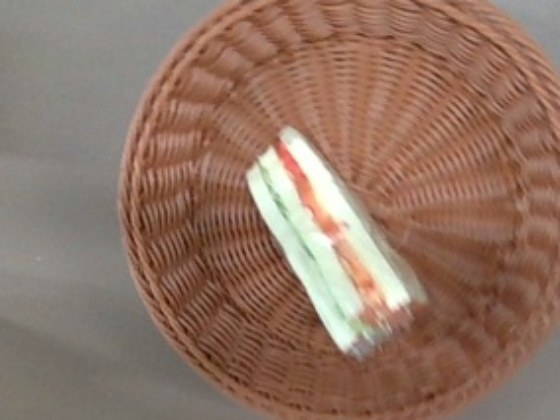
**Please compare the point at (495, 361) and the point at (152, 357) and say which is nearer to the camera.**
The point at (495, 361)

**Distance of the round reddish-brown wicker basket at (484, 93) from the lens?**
0.497 m

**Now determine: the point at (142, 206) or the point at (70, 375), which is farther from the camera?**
The point at (70, 375)

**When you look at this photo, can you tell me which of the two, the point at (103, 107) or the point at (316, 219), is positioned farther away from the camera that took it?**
The point at (103, 107)

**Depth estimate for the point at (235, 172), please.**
0.525 m

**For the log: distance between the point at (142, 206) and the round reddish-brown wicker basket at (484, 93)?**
0.230 m

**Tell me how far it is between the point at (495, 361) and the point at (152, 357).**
0.251 m

